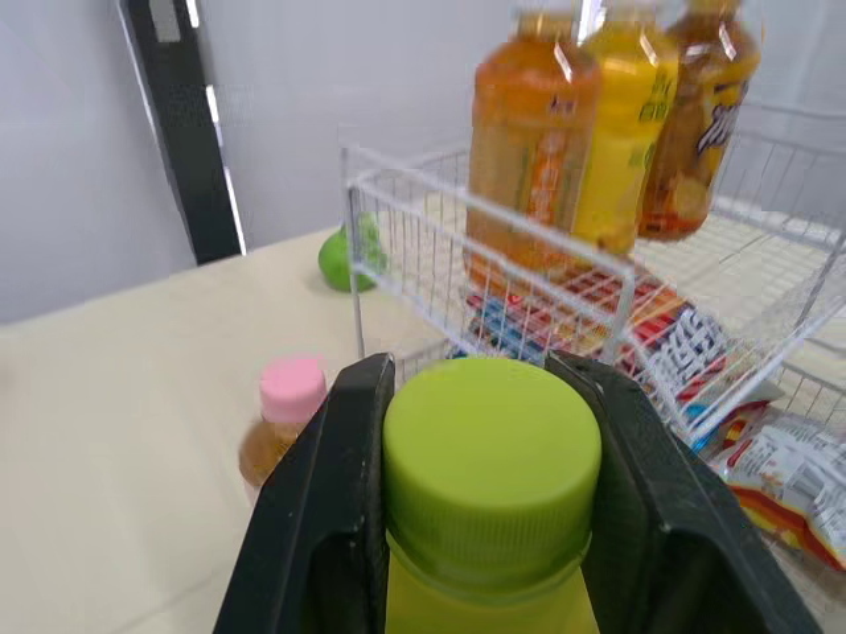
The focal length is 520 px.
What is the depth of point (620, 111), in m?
0.258
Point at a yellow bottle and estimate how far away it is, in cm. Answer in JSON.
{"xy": [636, 56], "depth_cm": 25.1}
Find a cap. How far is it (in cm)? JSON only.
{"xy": [492, 441], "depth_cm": 7.0}
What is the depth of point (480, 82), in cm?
23.2
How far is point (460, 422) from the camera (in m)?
0.074
